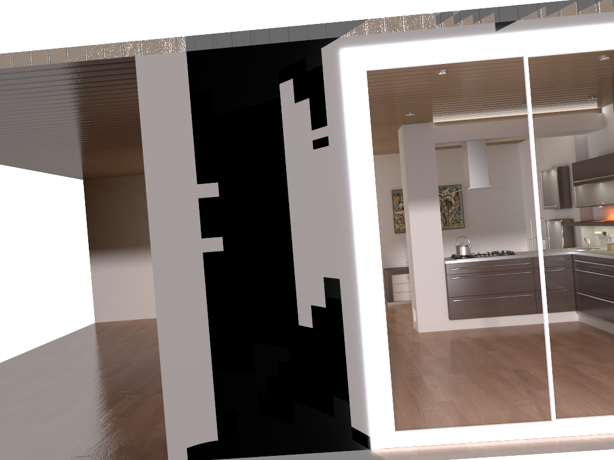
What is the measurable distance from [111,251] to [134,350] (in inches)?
130

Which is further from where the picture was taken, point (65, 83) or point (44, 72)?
point (65, 83)

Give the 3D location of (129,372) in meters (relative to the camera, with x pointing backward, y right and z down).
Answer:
(-6.00, -2.00, 1.61)

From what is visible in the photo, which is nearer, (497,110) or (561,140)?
(497,110)

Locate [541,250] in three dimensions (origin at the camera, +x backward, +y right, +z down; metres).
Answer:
(-3.45, 1.52, 0.13)

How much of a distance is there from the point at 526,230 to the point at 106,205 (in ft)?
25.6

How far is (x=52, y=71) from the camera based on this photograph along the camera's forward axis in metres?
3.68

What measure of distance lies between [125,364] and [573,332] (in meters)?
5.33

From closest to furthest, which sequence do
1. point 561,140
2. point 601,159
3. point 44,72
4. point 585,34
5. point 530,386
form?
point 585,34 → point 44,72 → point 530,386 → point 601,159 → point 561,140

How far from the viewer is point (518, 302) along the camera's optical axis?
676cm

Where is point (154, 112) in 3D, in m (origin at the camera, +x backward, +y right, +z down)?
(-3.51, -1.01, -0.78)

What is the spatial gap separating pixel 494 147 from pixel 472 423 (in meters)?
7.01

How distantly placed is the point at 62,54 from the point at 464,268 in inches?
202

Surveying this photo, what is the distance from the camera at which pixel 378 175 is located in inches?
386

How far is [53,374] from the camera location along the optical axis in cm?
621

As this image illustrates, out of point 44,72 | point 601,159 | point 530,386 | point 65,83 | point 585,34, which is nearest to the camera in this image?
point 585,34

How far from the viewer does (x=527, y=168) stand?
9.39 meters

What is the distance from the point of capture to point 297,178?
3475 millimetres

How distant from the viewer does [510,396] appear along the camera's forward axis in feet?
13.9

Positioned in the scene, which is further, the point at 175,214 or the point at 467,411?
the point at 467,411

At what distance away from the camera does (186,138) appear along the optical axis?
11.5 ft

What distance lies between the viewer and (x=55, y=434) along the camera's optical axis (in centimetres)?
422

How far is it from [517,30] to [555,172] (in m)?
4.73
